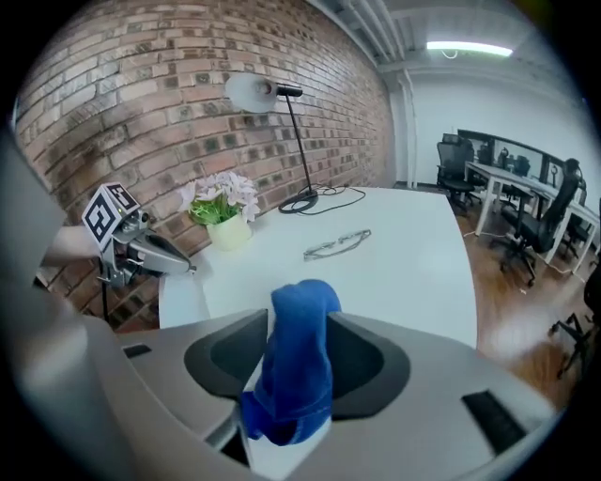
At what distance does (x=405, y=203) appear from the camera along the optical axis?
37.5 cm

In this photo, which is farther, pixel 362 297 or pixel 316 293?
pixel 362 297

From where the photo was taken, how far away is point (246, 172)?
46.0 centimetres

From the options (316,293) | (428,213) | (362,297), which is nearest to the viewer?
(316,293)

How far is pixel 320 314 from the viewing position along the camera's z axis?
9.5 centimetres

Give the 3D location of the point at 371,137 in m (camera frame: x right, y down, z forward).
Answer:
(0.824, -1.158, 1.300)

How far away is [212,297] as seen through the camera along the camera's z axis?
0.22m

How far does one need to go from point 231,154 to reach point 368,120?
64.37 inches

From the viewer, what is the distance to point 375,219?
1.085 ft

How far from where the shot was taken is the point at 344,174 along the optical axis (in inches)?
38.02

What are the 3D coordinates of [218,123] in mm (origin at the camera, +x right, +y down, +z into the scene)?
(-258, -369, 338)

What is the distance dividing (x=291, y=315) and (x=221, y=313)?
0.534 feet

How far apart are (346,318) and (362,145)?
61.13 inches

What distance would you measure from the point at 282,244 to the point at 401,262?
242 mm

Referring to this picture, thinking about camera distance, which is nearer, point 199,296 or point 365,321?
point 365,321

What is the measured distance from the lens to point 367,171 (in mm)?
1326

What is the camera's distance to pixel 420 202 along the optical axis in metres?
0.36

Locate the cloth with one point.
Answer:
(300, 367)
